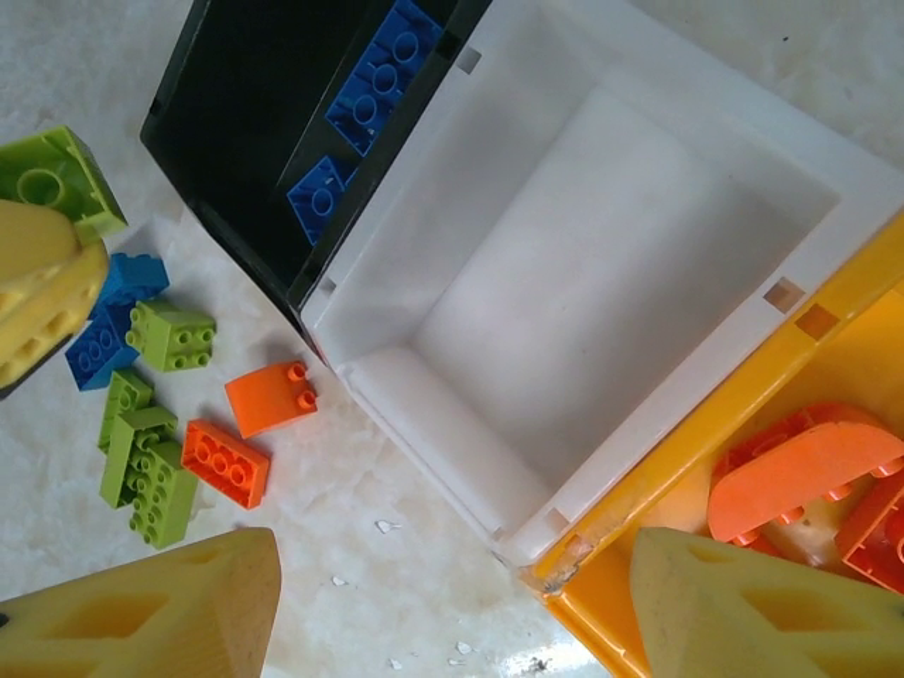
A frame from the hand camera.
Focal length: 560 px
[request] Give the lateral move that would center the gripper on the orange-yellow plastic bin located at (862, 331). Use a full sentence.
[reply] The side offset from the fingertips to the orange-yellow plastic bin located at (862, 331) works out to 14.0 centimetres to the right.
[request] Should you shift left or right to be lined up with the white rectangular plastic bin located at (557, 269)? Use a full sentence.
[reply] The white rectangular plastic bin located at (557, 269) is positioned to the gripper's right.
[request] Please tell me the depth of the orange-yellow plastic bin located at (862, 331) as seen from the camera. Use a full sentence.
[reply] In camera coordinates, the orange-yellow plastic bin located at (862, 331) has a depth of 18.8 centimetres.
